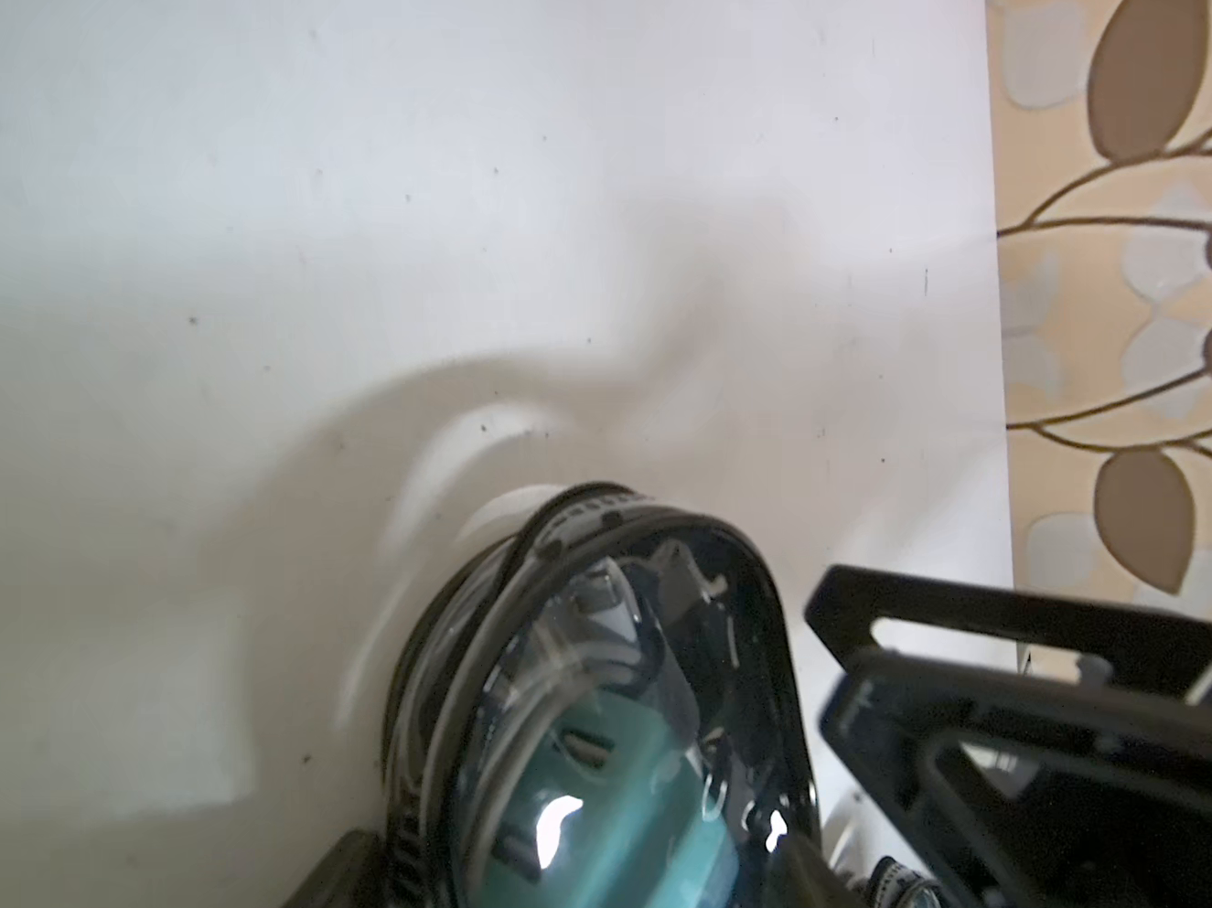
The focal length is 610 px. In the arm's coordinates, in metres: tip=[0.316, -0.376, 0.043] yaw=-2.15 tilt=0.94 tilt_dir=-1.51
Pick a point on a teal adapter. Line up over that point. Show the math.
Teal adapter: at (603, 882)
Going straight down, the gripper lands at: (563, 858)
Error right in the picture ≈ 0.006 m
Error up in the picture ≈ -0.006 m
Picture right, in the arm's axes = (cos(yaw), sin(yaw)) = (cos(-2.15), sin(-2.15)) = (-0.547, -0.837)
Picture up, in the arm's axes = (-sin(yaw), cos(yaw)) = (0.837, -0.547)
Move = error right · picture right + error up · picture up = 0.006 · (-0.547, -0.837) + (-0.006) · (0.837, -0.547) = (-0.008, -0.002) m
New position = tip + move = (0.316, -0.376) + (-0.008, -0.002) = (0.308, -0.378) m
Length of the move = √((-0.008)² + (-0.002)²) = 0.008 m
Lined up before moving (within 0.02 m)? 0.008 < 0.02, so yes
